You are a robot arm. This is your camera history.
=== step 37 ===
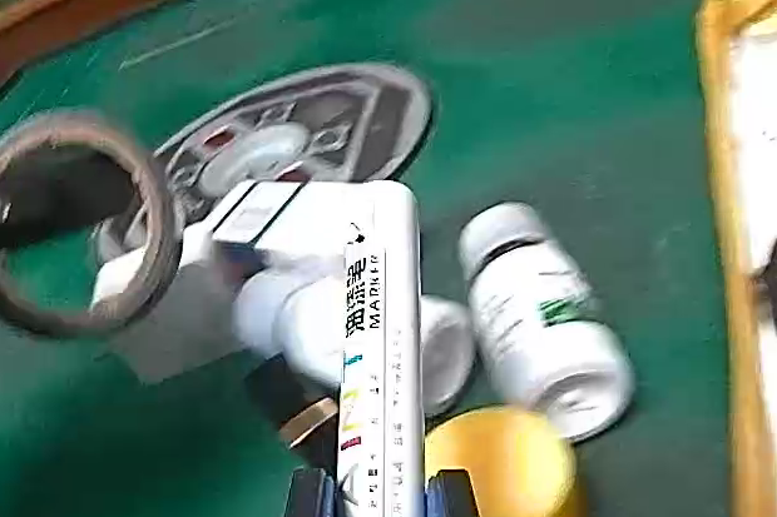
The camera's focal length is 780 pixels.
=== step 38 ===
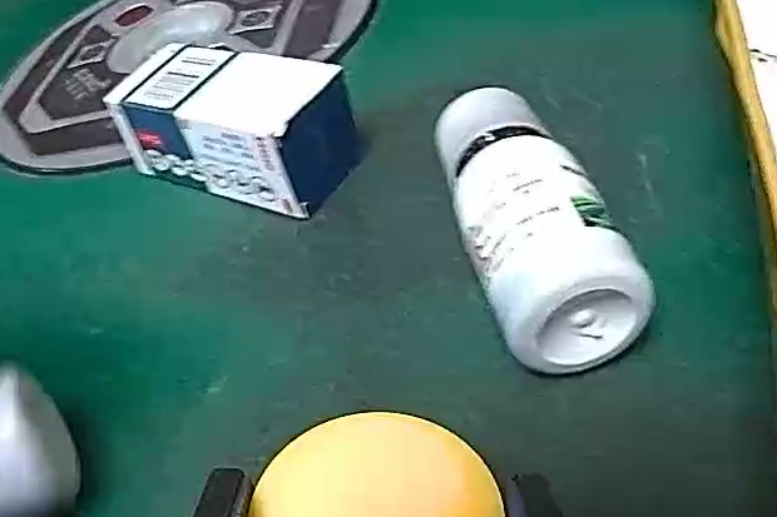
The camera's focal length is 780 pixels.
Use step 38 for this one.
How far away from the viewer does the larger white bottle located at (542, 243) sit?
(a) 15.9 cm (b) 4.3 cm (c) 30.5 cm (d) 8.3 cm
a
